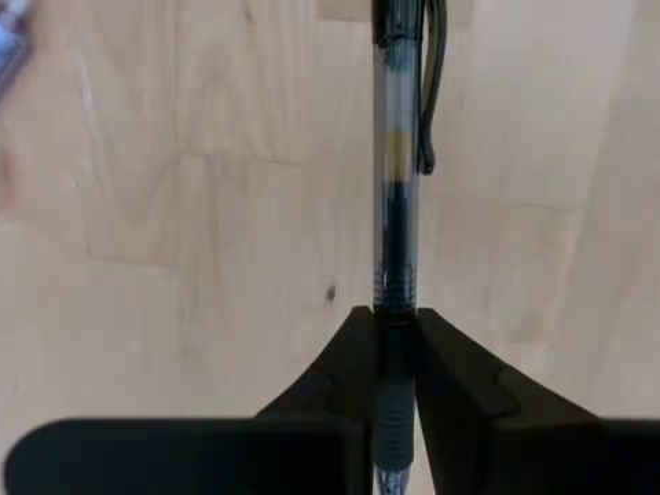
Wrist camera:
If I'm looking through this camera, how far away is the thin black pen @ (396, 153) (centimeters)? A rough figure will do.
9
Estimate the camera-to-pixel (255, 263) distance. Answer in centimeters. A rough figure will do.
17
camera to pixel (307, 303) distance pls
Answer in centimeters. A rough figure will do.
17
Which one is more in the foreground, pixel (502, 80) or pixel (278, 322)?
pixel (502, 80)
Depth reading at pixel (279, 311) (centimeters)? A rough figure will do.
17
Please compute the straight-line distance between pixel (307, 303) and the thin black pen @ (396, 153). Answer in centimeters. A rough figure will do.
9
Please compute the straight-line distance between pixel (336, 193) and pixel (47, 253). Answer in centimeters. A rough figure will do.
12
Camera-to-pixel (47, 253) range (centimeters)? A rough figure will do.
18
